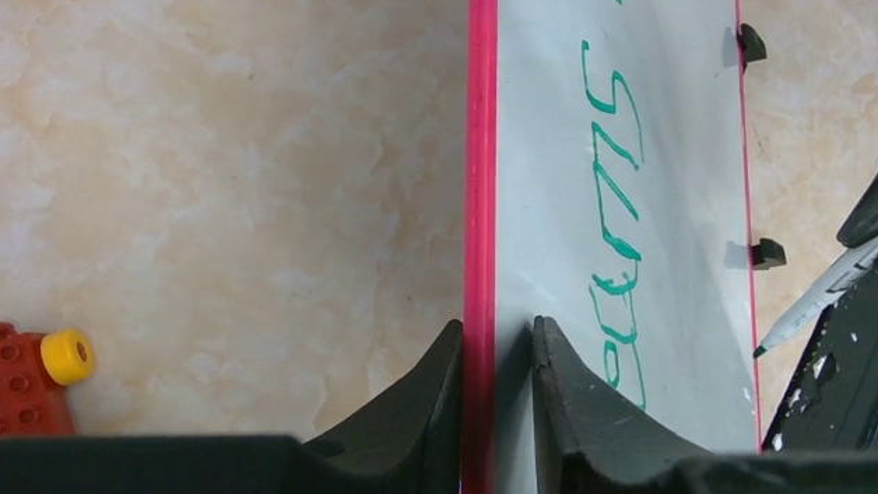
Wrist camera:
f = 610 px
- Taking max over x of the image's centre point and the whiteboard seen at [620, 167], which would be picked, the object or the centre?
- The object
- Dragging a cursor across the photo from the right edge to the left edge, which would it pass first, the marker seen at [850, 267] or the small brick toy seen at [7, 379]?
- The marker
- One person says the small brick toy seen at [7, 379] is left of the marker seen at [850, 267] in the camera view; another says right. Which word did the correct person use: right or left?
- Left
